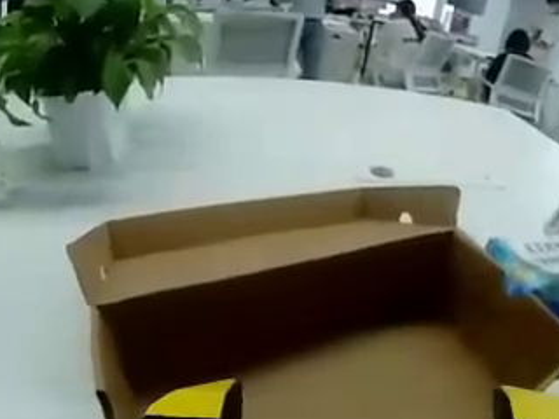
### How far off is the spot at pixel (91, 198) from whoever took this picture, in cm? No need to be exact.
47

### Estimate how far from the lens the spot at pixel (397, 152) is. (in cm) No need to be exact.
64

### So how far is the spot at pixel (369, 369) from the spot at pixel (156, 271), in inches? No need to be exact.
7

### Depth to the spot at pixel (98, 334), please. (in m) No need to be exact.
0.19

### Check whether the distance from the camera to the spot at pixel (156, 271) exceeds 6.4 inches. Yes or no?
yes

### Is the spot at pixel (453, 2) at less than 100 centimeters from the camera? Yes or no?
no

